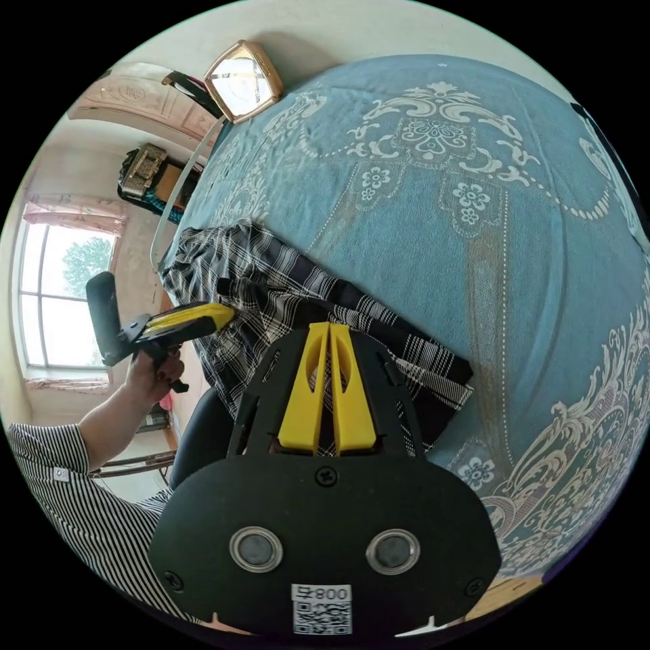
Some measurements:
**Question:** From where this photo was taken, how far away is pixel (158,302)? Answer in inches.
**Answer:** Around 98.8 in.

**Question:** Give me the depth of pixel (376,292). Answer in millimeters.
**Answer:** 207 mm from the camera.

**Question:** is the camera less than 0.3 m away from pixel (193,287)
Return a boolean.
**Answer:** False

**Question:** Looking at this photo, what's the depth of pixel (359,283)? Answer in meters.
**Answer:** Looks like 0.218 m.

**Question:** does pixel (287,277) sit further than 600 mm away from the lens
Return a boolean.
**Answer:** False

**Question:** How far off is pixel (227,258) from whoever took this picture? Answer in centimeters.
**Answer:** It's roughly 34.8 cm from the lens.

